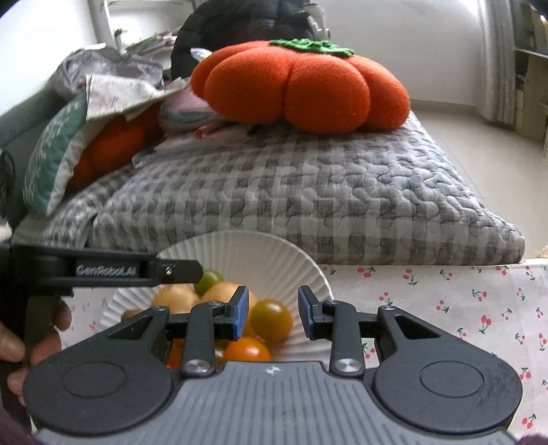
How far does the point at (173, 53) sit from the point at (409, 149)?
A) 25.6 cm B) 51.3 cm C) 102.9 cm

C)

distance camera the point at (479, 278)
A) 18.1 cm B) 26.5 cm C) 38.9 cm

A)

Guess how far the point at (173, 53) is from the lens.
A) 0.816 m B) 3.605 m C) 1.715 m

A)

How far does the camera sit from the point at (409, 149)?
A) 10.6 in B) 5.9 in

A)

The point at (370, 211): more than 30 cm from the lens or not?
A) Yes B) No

B)

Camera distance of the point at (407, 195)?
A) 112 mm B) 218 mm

B)

